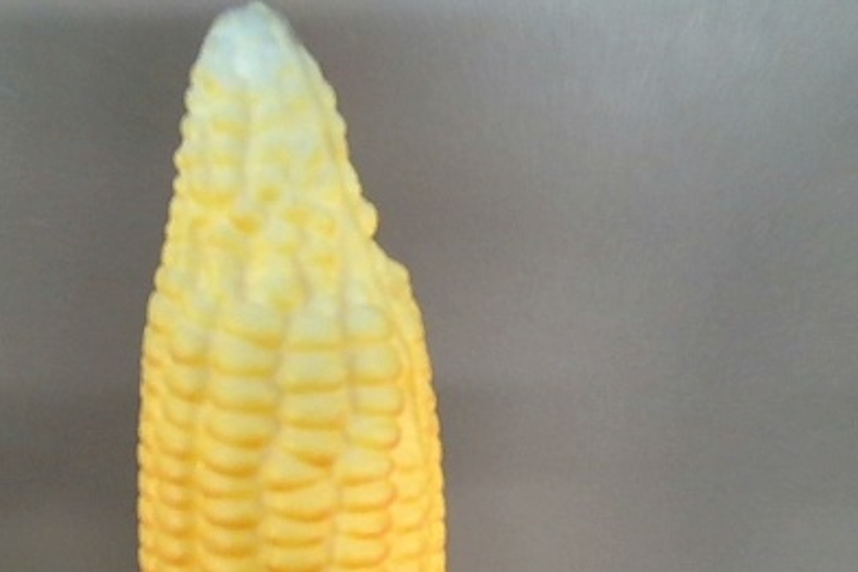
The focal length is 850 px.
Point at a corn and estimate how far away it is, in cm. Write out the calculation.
Pixel: (291, 483)
Endpoints: (140, 462), (439, 450)
Apparent size = sqrt((439 - 140)**2 + (462 - 450)**2) = 299 px
Actual size ~ 3.9 cm
Depth = focal length * actual size / apparent size = 850 * 3.9 / 299 = 11.1 cm
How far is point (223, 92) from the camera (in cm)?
10.5
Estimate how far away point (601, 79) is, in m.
0.206
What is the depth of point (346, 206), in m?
0.107
